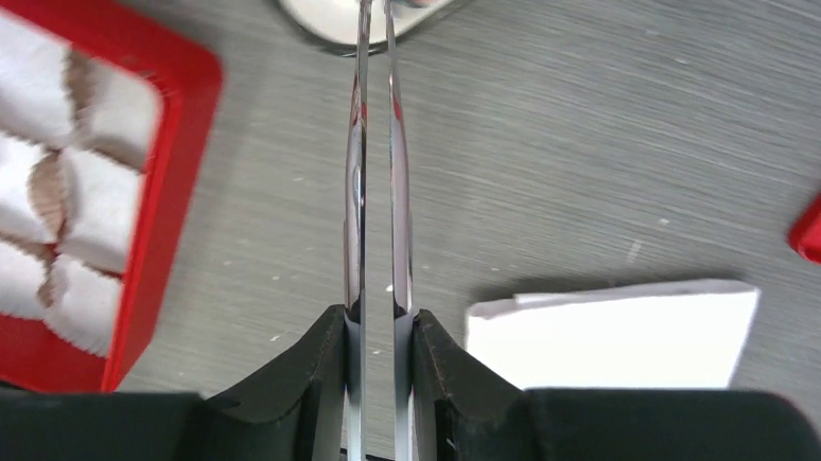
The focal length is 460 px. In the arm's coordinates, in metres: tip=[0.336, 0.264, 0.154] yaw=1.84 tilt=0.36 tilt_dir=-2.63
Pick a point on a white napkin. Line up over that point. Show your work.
White napkin: pixel (646, 336)
Going straight down, the gripper lands at: (401, 176)
Error right in the picture ≈ 0.160 m
Error up in the picture ≈ -0.097 m
Picture right, in the arm's axes = (cos(yaw), sin(yaw)) = (cos(1.84), sin(1.84)) = (-0.266, 0.964)
Picture up, in the arm's axes = (-sin(yaw), cos(yaw)) = (-0.964, -0.266)
Move = error right × picture right + error up × picture up = 0.160 × (-0.266, 0.964) + (-0.097) × (-0.964, -0.266) = (0.051, 0.180) m
New position = tip + move = (0.336, 0.264) + (0.051, 0.180) = (0.387, 0.444) m
Length of the move = √(0.051² + 0.180²) = 0.187 m
Already lined up (within 0.02 m)? 0.187 ≥ 0.02, so no
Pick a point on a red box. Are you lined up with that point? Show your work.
Red box: pixel (6, 347)
Going straight down, the gripper lands at: (401, 176)
Error right in the picture ≈ -0.276 m
Error up in the picture ≈ -0.126 m
Picture right, in the arm's axes = (cos(yaw), sin(yaw)) = (cos(1.84), sin(1.84)) = (-0.266, 0.964)
Picture up, in the arm's axes = (-sin(yaw), cos(yaw)) = (-0.964, -0.266)
Move = error right × picture right + error up × picture up = -0.276 × (-0.266, 0.964) + (-0.126) × (-0.964, -0.266) = (0.195, -0.233) m
New position = tip + move = (0.336, 0.264) + (0.195, -0.233) = (0.531, 0.031) m
Length of the move = √(0.195² + (-0.233)²) = 0.304 m
Lined up (within 0.02 m)? 0.304 ≥ 0.02, so no
